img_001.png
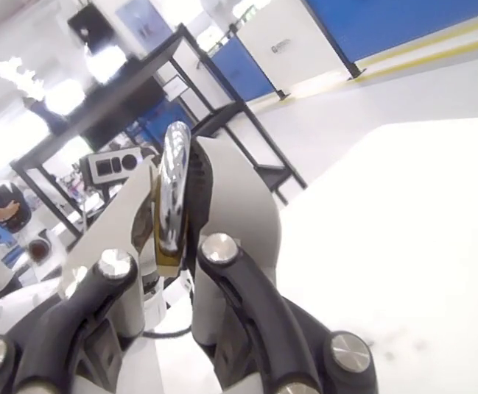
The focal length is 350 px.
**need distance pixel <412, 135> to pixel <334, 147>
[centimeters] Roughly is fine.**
185 cm

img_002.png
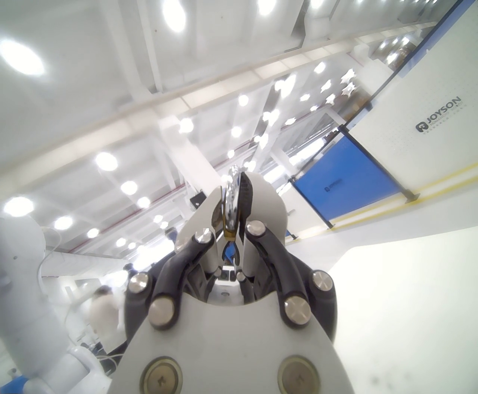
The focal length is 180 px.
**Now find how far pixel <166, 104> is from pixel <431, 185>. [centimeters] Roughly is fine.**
338 cm

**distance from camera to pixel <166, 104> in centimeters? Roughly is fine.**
260 cm

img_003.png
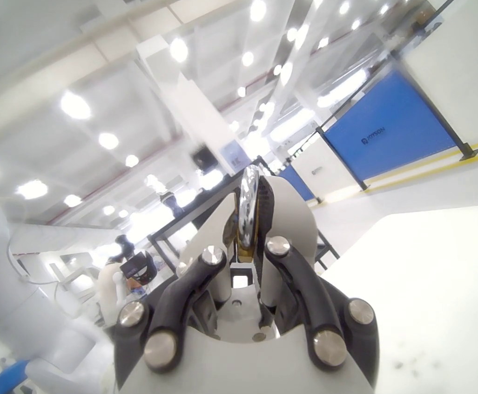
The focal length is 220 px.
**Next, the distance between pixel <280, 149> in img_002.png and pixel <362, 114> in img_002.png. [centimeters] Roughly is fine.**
383 cm

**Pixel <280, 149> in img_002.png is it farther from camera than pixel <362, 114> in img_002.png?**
yep

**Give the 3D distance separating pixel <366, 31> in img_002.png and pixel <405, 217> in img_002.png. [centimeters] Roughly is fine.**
483 cm

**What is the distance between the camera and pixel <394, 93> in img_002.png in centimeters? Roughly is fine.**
158 cm

